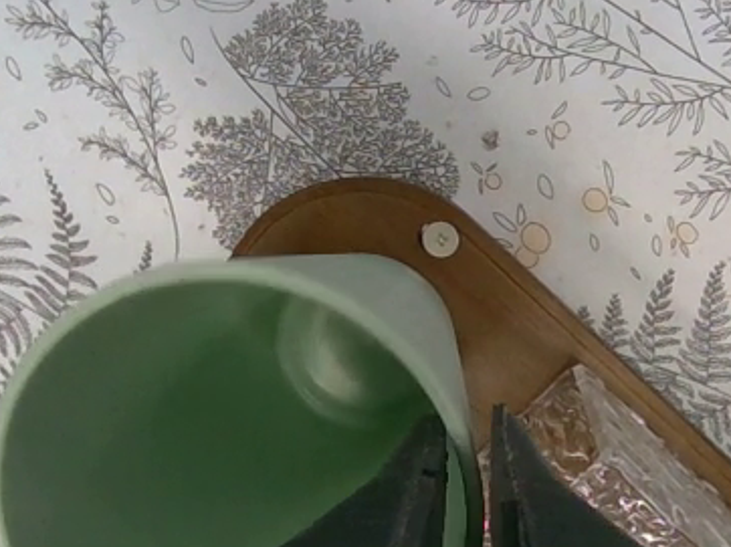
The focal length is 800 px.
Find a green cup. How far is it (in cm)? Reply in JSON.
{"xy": [206, 404], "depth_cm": 18.6}
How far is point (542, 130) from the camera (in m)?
0.269
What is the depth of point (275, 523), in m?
0.185
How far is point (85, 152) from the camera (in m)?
0.278
